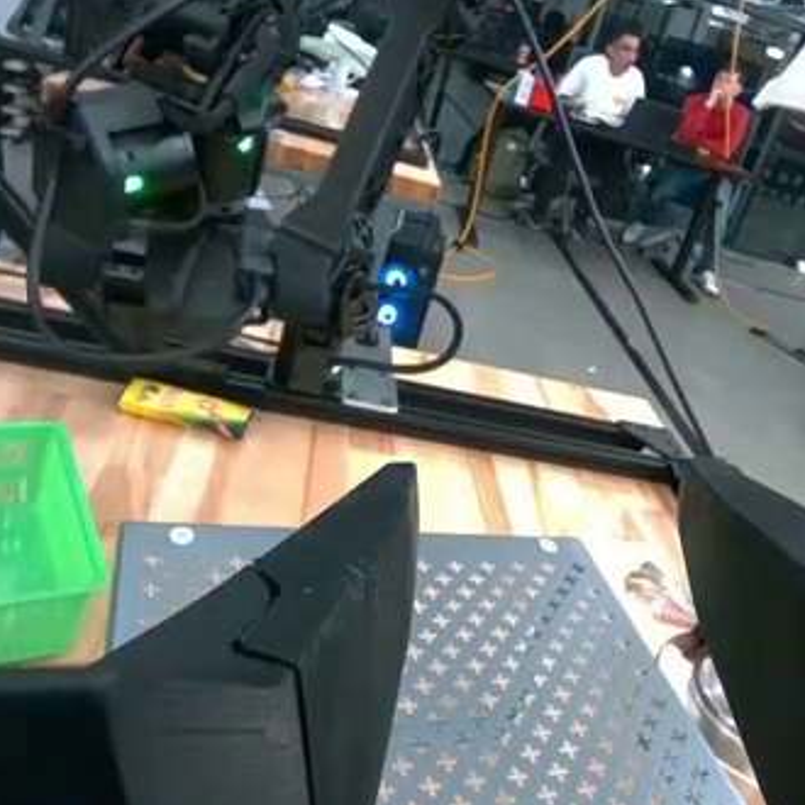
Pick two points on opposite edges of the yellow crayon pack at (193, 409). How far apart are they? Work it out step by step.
Actual size ≈ 9.8 cm
Endpoints: (123, 392), (246, 423)
Size in the image = √((246 - 123)² + (423 - 392)²) = 127 px
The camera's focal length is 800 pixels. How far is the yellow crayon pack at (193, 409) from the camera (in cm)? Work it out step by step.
Depth = focal length · actual size / size in the image = 800 · 9.8 / 127 = 61.7 cm
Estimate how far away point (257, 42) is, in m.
0.44
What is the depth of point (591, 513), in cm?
69.2
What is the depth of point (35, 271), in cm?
48.6
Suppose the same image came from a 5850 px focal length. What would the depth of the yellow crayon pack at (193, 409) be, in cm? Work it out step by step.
Depth = focal length · actual size / size in the image = 5850 · 9.8 / 127 = 451.4 cm
